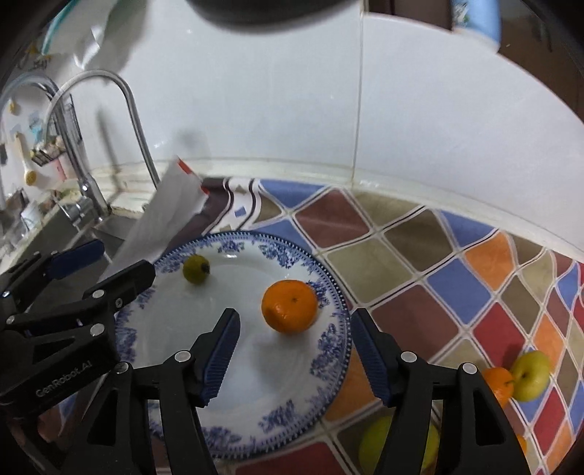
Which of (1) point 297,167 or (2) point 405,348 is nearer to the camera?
(2) point 405,348

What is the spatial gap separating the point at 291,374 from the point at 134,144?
1.489 feet

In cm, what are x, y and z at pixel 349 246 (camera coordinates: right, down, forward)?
(6.0, -0.5, 24.2)

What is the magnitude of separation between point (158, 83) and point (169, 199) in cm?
19.1

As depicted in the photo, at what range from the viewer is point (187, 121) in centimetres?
25.8

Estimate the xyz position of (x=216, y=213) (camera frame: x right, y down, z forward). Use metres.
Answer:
(-0.108, -0.051, 0.293)

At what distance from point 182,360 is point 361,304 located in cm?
15.9

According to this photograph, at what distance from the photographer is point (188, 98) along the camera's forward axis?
0.755 ft

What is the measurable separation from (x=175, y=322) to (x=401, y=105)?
0.30 meters

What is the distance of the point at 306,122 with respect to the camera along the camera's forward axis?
0.22m

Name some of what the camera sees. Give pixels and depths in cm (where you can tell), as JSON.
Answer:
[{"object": "orange", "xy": [289, 306], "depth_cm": 16.0}, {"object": "blue-and-white plate", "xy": [329, 351], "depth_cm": 15.4}, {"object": "green apple", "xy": [531, 375]}, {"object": "small green fruit", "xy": [195, 269], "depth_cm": 19.8}]

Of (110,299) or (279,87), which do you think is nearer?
(110,299)

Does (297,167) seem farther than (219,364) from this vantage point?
Yes

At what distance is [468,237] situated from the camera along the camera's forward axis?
8.20 inches

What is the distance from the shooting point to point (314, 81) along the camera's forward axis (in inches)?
7.31

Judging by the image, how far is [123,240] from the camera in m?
0.30

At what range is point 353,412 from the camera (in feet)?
0.42

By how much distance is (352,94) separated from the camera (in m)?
0.18
